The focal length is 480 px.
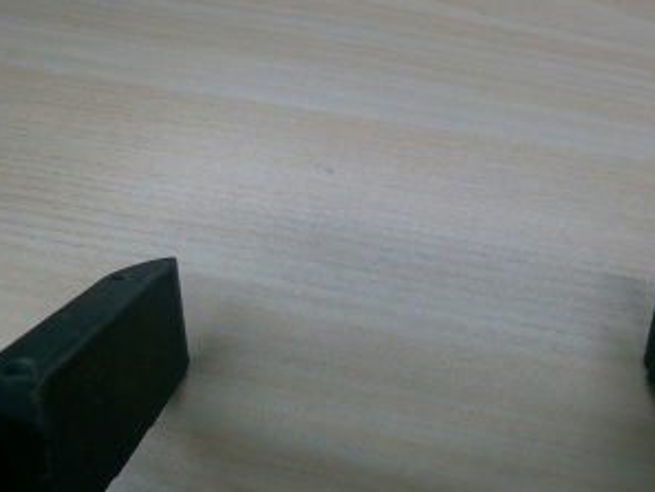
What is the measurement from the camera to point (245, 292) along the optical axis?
12.8 cm

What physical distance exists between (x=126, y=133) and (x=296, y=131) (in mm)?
53

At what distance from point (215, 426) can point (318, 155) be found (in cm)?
8.1

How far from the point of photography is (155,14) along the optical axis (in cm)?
18.4

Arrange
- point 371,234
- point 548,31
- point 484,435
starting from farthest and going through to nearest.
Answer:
point 548,31 > point 371,234 > point 484,435

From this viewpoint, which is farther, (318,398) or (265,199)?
(265,199)

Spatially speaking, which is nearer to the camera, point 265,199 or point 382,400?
point 382,400

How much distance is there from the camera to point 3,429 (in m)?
0.06

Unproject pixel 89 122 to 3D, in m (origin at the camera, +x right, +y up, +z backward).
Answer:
(-0.076, 0.040, -0.160)

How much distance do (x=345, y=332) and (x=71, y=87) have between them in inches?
4.96

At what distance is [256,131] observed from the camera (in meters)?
0.15

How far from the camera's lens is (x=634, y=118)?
14.9cm

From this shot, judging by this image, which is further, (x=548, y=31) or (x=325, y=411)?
(x=548, y=31)

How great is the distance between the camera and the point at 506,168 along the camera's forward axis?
0.14 m

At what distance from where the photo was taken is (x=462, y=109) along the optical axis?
0.15 meters

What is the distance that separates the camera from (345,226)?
0.14 meters

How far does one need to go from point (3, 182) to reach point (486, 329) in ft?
0.48

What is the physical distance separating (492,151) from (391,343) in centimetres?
6.9

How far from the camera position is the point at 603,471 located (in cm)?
10.2

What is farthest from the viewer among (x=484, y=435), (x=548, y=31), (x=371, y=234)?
(x=548, y=31)

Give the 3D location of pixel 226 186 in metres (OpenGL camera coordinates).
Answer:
(-0.029, 0.018, -0.145)

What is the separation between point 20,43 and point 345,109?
0.397 feet

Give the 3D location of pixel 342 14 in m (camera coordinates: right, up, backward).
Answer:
(0.006, 0.086, -0.178)
